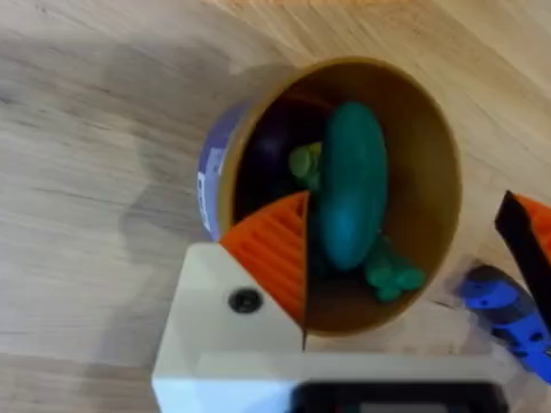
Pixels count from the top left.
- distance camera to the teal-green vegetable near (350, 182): 17.9 cm.
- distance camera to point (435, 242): 22.8 cm.
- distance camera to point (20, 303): 22.5 cm.
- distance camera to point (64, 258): 23.2 cm.
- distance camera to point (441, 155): 22.6 cm.
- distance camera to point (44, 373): 23.4 cm.
